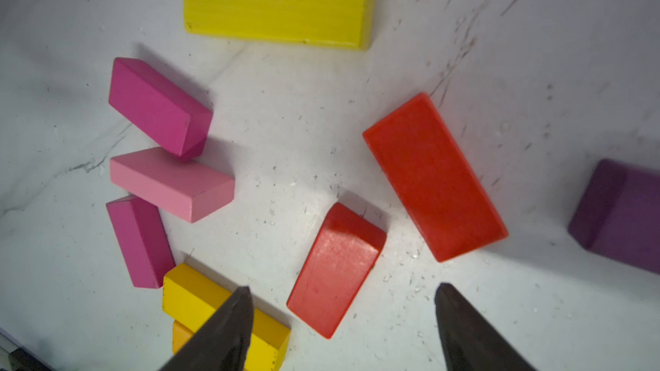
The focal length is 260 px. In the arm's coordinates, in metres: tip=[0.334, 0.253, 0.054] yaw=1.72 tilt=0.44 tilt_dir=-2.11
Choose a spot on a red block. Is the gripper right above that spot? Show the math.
Red block: pixel (337, 270)
Spot straight below the gripper: (360, 264)
Error right in the picture ≈ -0.011 m
Error up in the picture ≈ -0.004 m
Picture right, in the arm's axes = (cos(yaw), sin(yaw)) = (cos(1.72), sin(1.72)) = (-0.149, 0.989)
Picture up, in the arm's axes = (-sin(yaw), cos(yaw)) = (-0.989, -0.149)
Move = error right × picture right + error up × picture up = -0.011 × (-0.149, 0.989) + (-0.004) × (-0.989, -0.149) = (0.006, -0.010) m
Goal = tip + move = (0.334, 0.253) + (0.006, -0.010) = (0.340, 0.243) m
Length of the move = √(0.006² + (-0.010)²) = 0.012 m
Lined up (within 0.02 m)? 0.012 < 0.02, so yes
